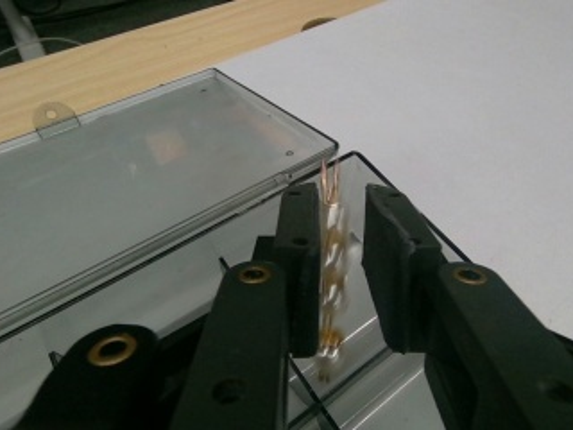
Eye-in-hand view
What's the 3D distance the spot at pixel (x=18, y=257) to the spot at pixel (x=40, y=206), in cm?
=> 3.2 centimeters.
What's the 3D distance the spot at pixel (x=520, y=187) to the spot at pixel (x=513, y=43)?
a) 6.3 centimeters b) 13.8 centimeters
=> b
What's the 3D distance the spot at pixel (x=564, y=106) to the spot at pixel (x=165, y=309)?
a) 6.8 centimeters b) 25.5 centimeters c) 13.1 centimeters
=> b
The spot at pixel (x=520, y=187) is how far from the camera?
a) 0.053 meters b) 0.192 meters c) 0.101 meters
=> b
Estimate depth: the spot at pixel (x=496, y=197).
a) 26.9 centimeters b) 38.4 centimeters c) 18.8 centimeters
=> c
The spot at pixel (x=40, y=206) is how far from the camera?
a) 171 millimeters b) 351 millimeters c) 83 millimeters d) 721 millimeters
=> a
